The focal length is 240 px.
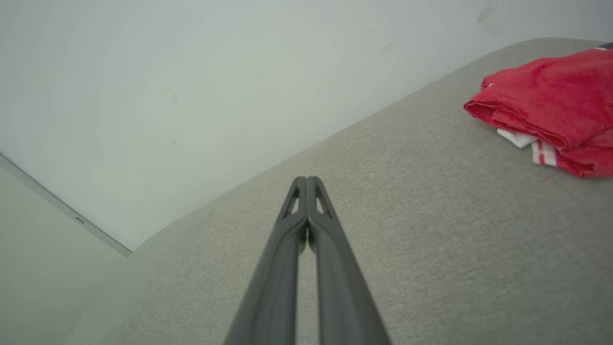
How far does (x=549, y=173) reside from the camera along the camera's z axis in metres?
0.18

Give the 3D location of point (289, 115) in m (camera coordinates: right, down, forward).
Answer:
(-0.043, -0.151, 0.644)

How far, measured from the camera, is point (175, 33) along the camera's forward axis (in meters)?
0.56

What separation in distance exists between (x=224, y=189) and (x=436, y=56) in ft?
2.36

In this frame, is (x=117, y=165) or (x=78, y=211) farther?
(x=78, y=211)

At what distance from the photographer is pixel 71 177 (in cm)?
83.3

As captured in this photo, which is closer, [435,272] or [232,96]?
[435,272]

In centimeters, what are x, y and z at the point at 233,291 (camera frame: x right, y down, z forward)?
(-8.4, 14.3, 27.5)

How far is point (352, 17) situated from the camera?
0.52 metres

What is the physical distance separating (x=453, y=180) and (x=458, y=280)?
0.10m

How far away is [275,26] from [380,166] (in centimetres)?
43.9

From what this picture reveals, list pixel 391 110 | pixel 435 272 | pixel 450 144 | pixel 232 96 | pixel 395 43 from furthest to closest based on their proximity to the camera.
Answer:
pixel 232 96
pixel 395 43
pixel 391 110
pixel 450 144
pixel 435 272

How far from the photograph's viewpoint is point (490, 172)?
210 mm

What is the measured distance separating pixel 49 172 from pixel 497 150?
129.9 centimetres

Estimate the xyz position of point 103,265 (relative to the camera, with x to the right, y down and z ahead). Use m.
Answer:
(-0.843, 0.400, 0.945)

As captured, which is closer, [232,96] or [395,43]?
[395,43]

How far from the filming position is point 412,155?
11.11 inches

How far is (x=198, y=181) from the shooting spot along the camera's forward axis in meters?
0.79

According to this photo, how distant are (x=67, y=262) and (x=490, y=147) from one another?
1310mm

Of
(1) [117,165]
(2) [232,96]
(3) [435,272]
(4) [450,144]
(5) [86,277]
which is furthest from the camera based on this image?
(5) [86,277]

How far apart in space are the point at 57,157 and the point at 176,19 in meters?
0.70

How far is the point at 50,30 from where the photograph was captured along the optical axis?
0.57 meters

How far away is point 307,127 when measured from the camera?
0.66 meters
